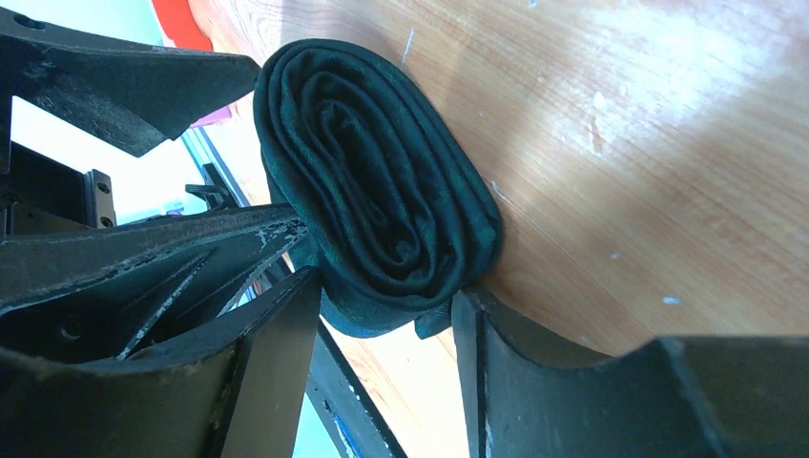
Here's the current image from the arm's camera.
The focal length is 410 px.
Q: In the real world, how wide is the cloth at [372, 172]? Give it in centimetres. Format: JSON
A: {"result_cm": 5.3}
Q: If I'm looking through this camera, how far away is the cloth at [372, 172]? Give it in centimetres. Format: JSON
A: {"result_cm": 13.1}
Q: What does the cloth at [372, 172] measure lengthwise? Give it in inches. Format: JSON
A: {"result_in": 4.3}
